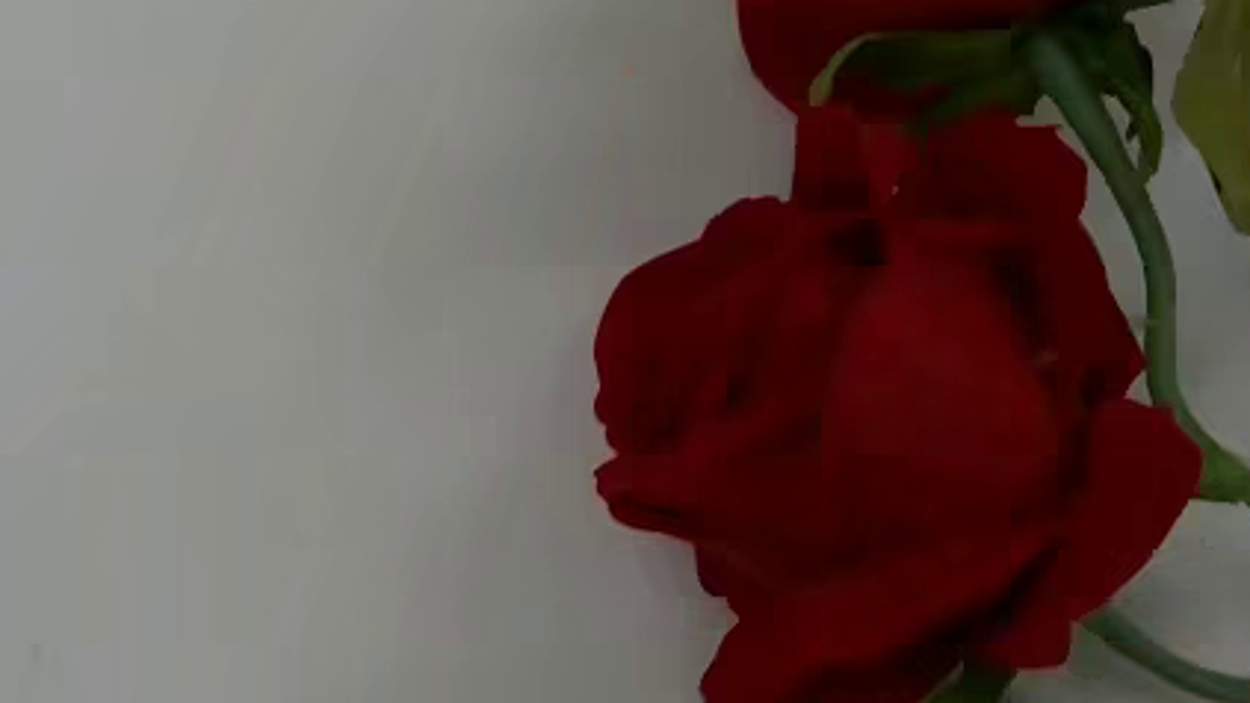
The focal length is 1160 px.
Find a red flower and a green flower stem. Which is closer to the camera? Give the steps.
Red flower: at (893, 420), depth: about 14.2 cm
Green flower stem: at (1130, 636), depth: about 20.0 cm
Depths: 14.2 < 20.0
Answer: red flower
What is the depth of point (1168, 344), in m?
0.205
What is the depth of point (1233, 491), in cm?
19.9
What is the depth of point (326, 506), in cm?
20.3
